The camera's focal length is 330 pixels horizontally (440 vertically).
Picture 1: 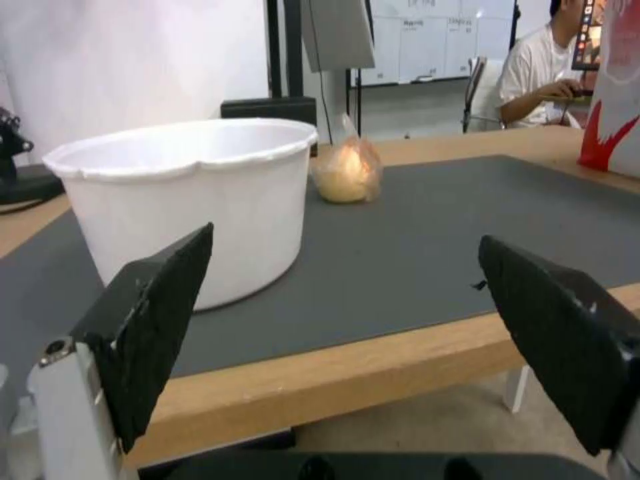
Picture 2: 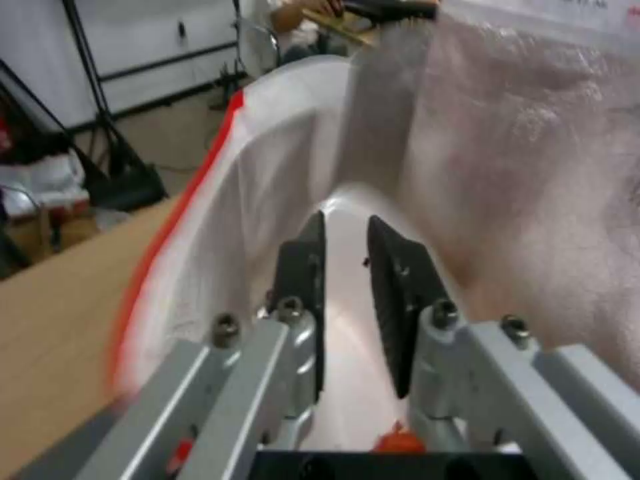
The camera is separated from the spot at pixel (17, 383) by 38.4 cm.
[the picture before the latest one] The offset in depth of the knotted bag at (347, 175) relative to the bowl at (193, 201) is 20.7 cm.
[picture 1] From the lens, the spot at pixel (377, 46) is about 279.7 cm away.
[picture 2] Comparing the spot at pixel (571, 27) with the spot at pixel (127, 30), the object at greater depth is the spot at pixel (127, 30).
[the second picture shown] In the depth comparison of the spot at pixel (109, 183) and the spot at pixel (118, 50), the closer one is the spot at pixel (109, 183).
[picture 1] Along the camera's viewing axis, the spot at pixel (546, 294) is 9.0 cm out.
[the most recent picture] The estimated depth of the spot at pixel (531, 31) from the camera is 23.7 cm.
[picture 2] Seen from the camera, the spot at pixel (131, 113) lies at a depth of 254.2 cm.
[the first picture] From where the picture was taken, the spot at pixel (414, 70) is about 291.4 cm away.
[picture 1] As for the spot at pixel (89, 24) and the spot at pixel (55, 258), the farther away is the spot at pixel (89, 24).
